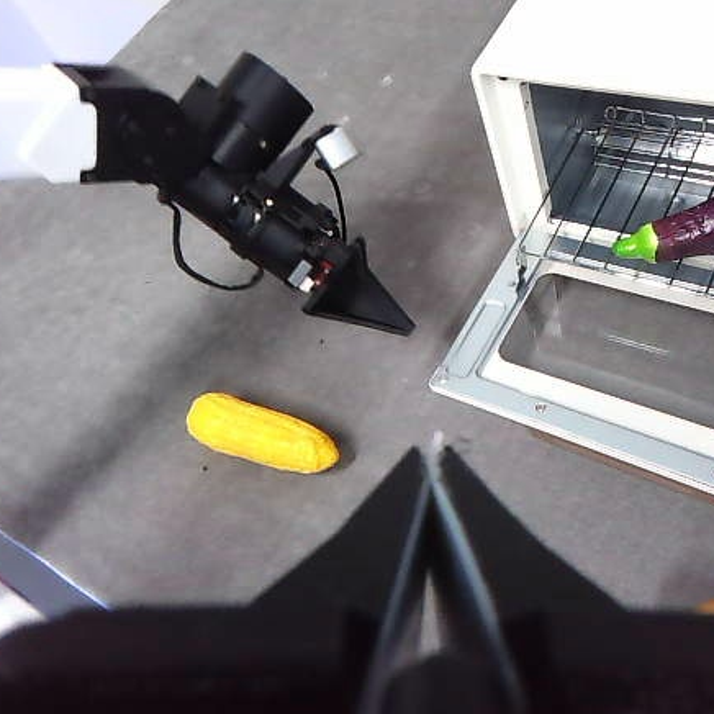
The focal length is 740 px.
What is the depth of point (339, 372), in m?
0.62
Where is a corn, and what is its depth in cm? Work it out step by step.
Pixel: (241, 429)
Edge pixels: (255, 460), (271, 410)
Apparent span = sqrt((271 - 255)^2 + (460 - 410)^2) = 52 px
True span: about 3.9 cm
Depth = focal length * true span / apparent span = 740 * 3.9 / 52 = 55.5 cm
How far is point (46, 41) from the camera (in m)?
1.47
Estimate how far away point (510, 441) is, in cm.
54.5
